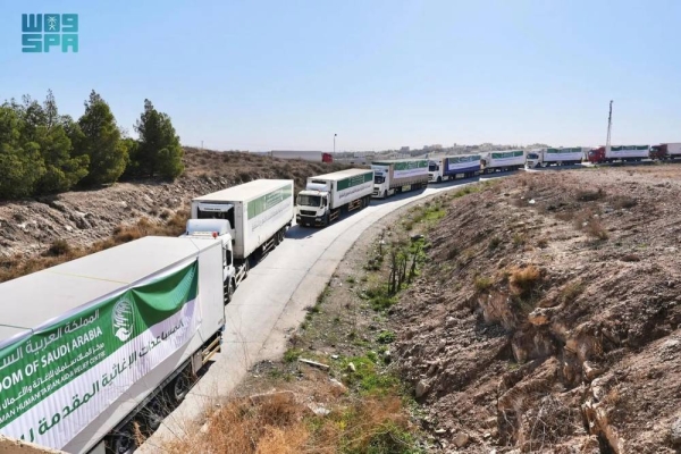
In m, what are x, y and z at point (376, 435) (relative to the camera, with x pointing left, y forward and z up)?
(-0.70, 8.95, -4.06)

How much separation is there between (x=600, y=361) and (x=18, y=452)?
8818 millimetres

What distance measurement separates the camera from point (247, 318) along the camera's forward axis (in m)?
15.6

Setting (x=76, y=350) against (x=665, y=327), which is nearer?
(x=76, y=350)

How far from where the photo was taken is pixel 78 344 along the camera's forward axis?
6855 mm

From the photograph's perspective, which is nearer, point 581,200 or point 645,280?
point 645,280

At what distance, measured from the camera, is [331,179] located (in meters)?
32.2

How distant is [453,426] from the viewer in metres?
9.41

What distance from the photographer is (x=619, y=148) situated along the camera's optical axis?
70562 millimetres

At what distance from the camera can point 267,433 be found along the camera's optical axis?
7.79 m

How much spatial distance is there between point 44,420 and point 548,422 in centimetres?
776

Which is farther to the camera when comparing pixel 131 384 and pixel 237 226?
pixel 237 226

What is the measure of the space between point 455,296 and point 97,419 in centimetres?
1131

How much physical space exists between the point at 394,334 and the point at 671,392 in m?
8.62

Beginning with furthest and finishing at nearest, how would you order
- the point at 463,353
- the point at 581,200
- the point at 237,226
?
1. the point at 581,200
2. the point at 237,226
3. the point at 463,353

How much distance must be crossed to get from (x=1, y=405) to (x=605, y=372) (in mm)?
9149

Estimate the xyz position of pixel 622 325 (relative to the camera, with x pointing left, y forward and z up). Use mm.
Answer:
(-5507, 8961, -1917)

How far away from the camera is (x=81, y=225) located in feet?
76.8

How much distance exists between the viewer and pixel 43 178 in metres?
23.7

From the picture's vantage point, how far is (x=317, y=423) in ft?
30.2

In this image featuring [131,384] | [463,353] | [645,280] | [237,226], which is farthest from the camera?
[237,226]

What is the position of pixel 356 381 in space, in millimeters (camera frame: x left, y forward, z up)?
(-425, 11852, -4001)

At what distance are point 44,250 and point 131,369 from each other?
15493mm
